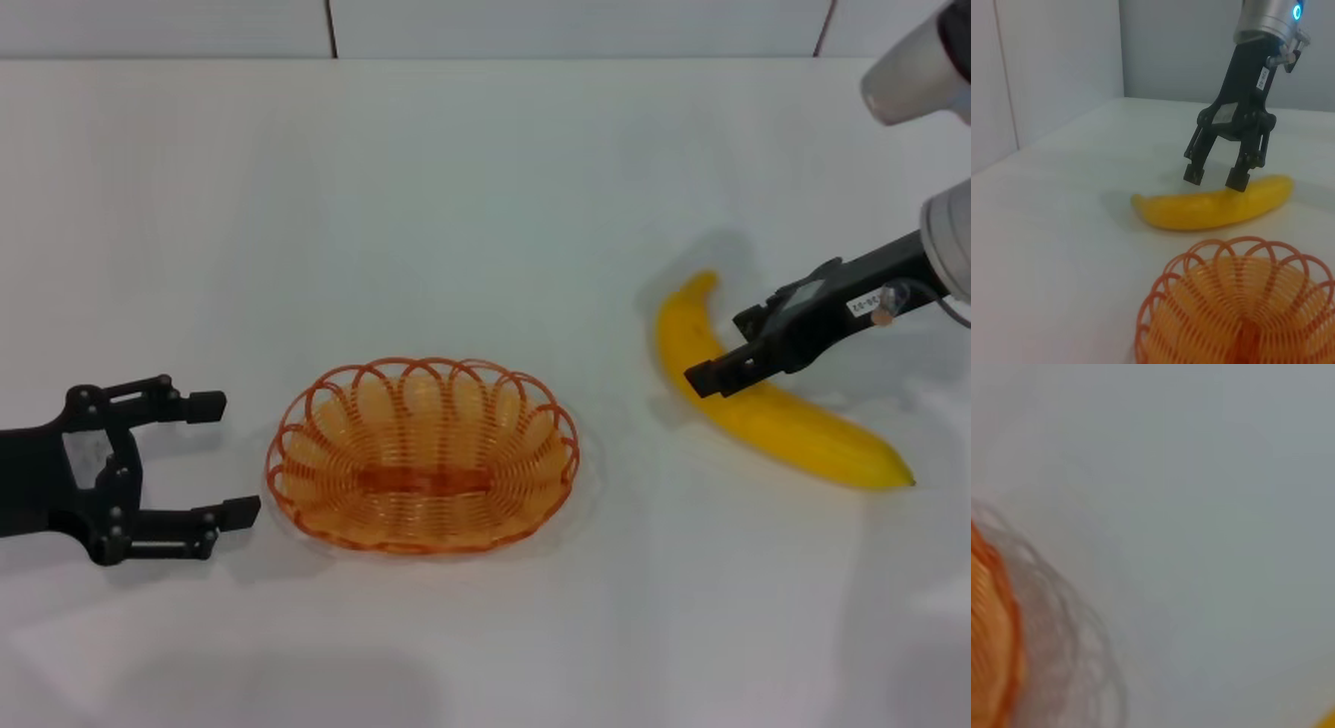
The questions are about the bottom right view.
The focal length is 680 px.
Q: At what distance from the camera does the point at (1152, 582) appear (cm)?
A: About 29.0 cm.
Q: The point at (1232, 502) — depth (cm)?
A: About 30.1 cm.
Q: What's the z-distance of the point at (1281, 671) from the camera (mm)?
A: About 255 mm.
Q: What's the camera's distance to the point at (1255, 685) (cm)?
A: About 25.5 cm.
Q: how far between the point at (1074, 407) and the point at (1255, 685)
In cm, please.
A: About 18.0 cm.
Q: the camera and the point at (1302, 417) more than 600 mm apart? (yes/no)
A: No.
